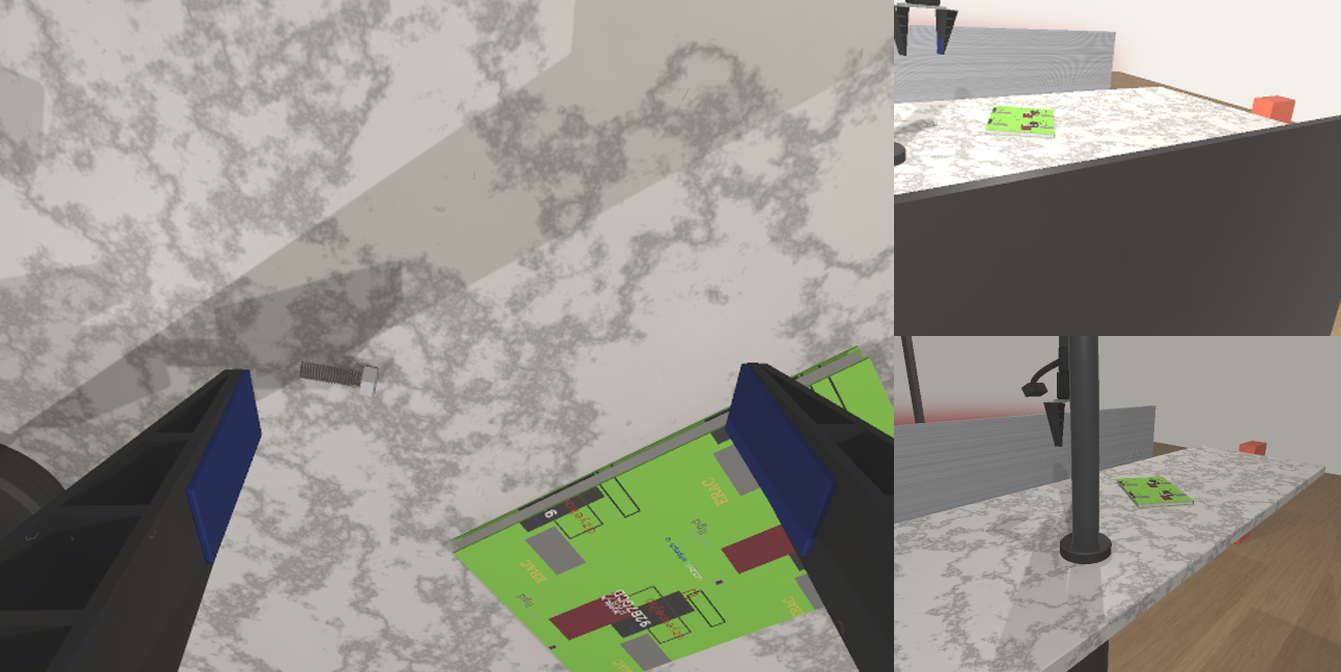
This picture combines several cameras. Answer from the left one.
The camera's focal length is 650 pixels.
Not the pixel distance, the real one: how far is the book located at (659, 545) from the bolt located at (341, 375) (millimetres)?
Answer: 181 mm.
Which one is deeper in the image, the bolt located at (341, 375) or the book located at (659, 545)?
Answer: The book.
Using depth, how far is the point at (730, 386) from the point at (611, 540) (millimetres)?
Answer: 98 mm.
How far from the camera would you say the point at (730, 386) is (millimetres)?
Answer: 286 mm.
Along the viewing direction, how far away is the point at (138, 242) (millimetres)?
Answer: 260 mm.
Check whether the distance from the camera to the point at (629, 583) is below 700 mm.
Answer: Yes.
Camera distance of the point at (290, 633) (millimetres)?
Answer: 384 mm.
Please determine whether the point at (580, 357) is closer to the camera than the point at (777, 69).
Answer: No.
